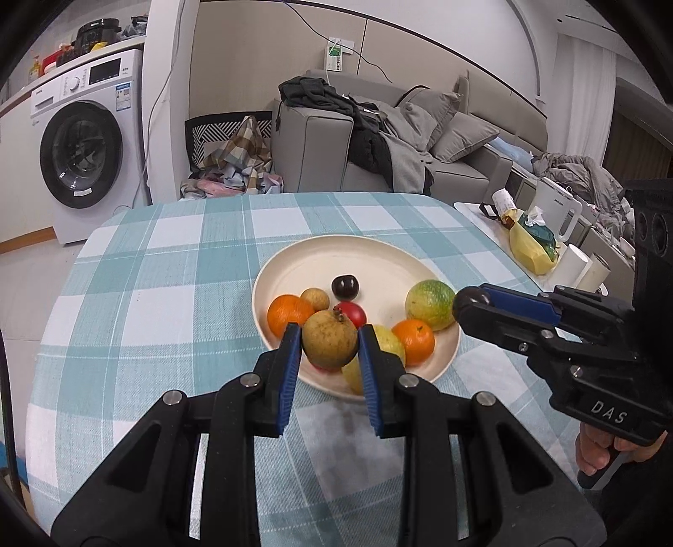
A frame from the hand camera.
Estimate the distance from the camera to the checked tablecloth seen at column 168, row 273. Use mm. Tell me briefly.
Somewhere near 250 mm.

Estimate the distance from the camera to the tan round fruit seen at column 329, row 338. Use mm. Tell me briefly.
Somewhere near 108 mm.

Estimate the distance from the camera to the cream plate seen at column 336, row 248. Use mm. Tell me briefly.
Somewhere near 301 mm.

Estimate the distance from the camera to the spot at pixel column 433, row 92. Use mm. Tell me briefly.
Somewhere near 1125 mm.

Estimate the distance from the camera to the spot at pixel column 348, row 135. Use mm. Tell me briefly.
Somewhere near 867 mm.

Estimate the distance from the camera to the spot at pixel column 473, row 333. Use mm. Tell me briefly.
Somewhere near 117 mm.

